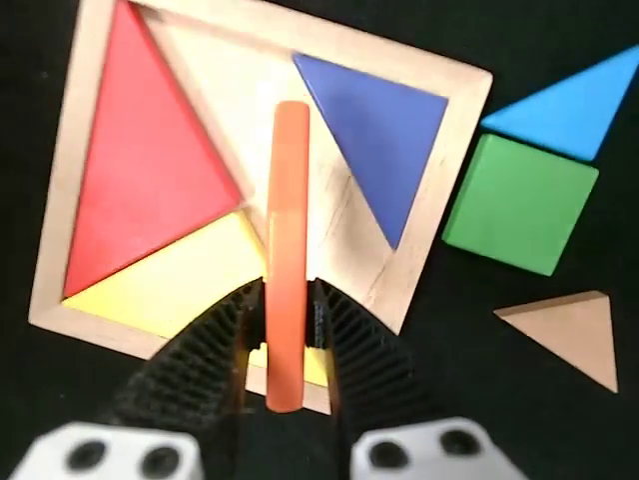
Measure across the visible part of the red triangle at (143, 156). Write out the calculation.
Actual size ~ 4.6 cm
Edge pixels: (88, 147), (228, 172)
Apparent size = sqrt((228 - 88)**2 + (172 - 147)**2) = 142 px
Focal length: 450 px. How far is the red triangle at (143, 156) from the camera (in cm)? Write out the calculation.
Distance from the camera = focal length * actual size / apparent size = 450 * 4.6 / 142 = 14.6 cm
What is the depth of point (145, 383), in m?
0.090
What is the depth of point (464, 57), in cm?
14.0
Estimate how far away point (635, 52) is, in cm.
13.1
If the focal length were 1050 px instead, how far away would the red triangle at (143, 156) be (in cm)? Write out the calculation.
Distance from the camera = focal length * actual size / apparent size = 1050 * 4.6 / 142 = 34.0 cm
